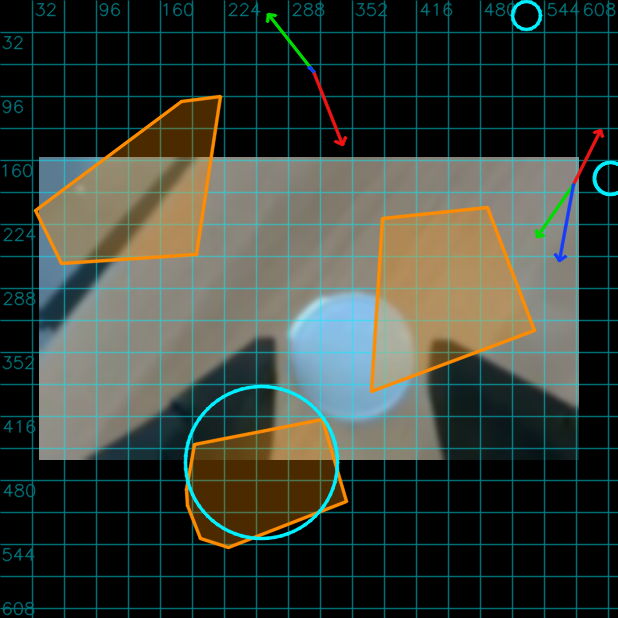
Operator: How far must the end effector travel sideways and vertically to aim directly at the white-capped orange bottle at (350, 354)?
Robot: Left: 3 mm, up: 4 mm.
